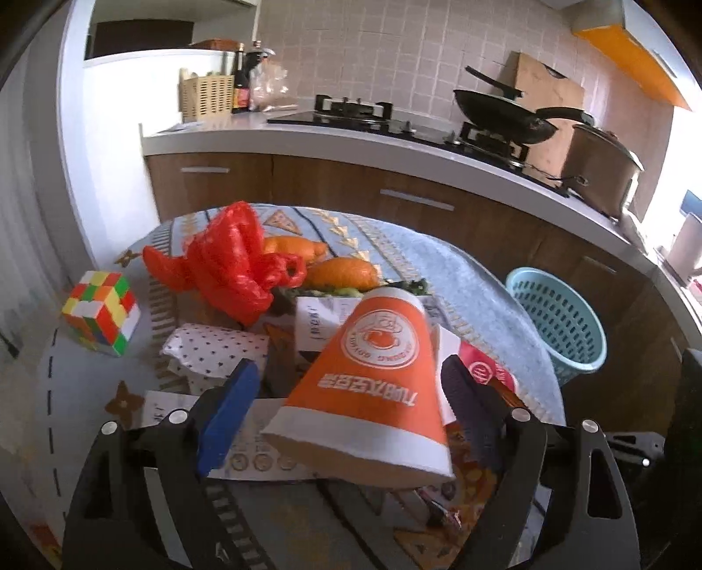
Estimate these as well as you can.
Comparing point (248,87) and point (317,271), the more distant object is point (248,87).
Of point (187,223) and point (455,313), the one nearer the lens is point (455,313).
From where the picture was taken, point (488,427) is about 7.2 cm away.
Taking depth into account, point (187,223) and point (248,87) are 69.0 cm apart.
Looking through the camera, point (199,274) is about 19.2 cm away.
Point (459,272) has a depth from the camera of 33.9 cm.
